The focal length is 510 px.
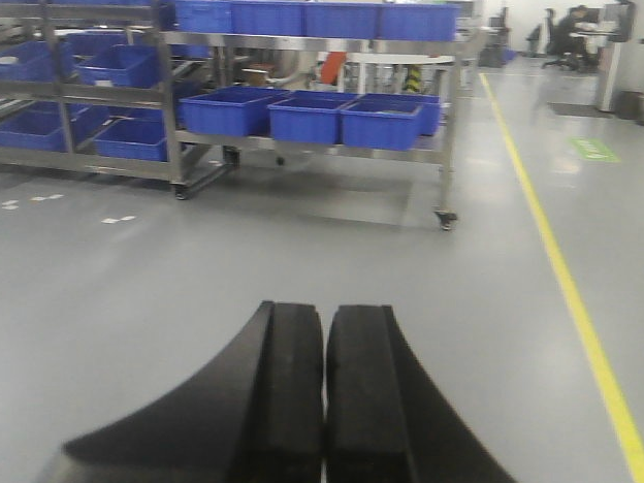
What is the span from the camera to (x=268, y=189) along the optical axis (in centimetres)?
300.5

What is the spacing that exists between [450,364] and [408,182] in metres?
1.772

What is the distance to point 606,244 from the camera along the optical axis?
240.4 cm

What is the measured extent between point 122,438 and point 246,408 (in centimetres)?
1.8

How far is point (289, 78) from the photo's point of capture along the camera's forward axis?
335.1 cm

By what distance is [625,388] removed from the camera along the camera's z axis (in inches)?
59.06

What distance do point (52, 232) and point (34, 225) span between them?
0.452 feet

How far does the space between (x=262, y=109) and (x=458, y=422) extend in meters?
2.681

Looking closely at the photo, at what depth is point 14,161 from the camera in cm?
304.0

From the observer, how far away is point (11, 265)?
2082 millimetres

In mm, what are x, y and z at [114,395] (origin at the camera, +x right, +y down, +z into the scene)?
(-569, 422, 1414)

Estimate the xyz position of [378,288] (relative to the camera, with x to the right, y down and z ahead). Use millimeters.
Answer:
(216, 181, 1975)

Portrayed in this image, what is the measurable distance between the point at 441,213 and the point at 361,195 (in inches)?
22.65

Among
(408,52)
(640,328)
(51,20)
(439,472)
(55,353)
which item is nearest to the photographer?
(439,472)

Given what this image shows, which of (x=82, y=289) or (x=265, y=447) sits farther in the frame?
(x=82, y=289)

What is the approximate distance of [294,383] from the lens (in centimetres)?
9.4

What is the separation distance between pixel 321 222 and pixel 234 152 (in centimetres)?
114.3

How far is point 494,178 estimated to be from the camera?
3.315 meters

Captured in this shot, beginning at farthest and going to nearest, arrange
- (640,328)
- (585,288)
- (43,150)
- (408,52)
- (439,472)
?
1. (43,150)
2. (408,52)
3. (585,288)
4. (640,328)
5. (439,472)

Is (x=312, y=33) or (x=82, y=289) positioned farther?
(x=312, y=33)

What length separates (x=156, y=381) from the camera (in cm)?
146.6

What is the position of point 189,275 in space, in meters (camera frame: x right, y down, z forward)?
(-0.530, 0.134, 2.036)

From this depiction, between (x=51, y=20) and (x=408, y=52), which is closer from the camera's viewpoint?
(x=408, y=52)
